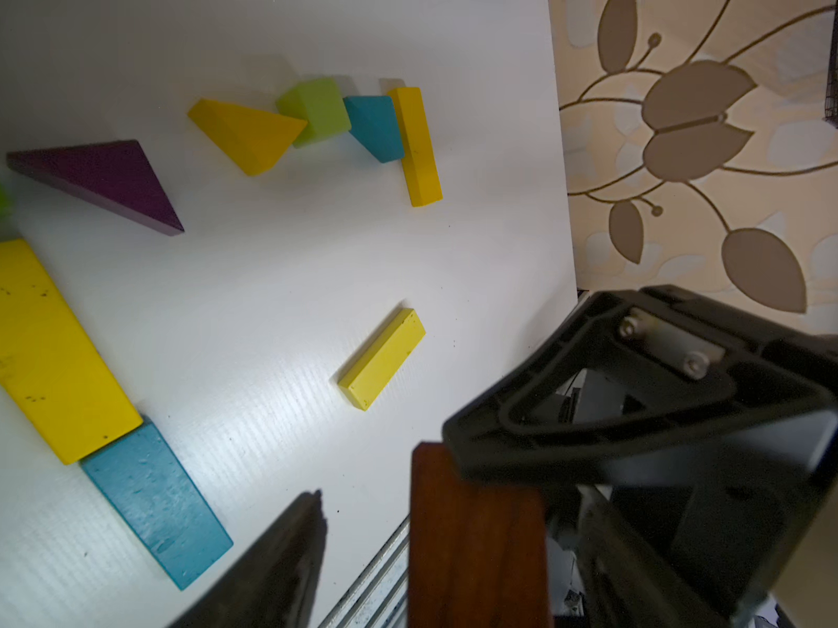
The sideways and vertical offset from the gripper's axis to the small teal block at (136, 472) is 15.6 cm left and 5.7 cm down.
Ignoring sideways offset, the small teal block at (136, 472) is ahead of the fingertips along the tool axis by 5.9 cm.
